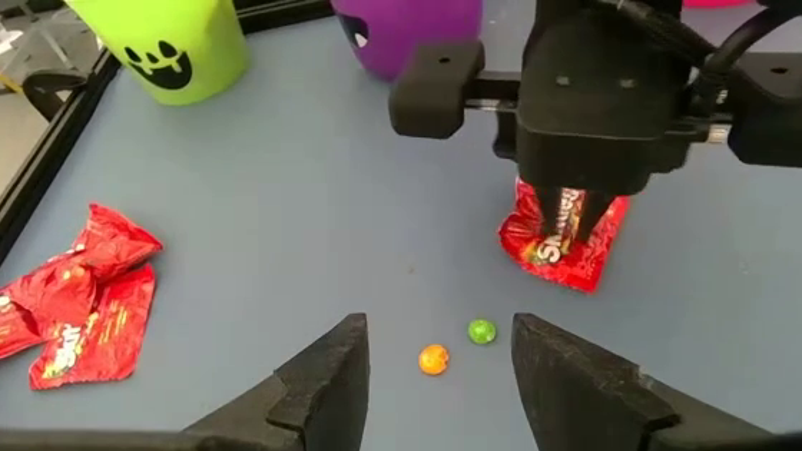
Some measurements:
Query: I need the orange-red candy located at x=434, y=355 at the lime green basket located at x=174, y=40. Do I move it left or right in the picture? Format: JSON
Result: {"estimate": "left"}
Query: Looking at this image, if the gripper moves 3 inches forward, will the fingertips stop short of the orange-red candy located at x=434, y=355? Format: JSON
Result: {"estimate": true}
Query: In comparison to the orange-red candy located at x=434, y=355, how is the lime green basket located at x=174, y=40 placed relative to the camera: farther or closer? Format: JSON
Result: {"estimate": "farther"}
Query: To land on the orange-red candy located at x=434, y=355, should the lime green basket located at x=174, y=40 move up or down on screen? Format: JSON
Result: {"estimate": "down"}
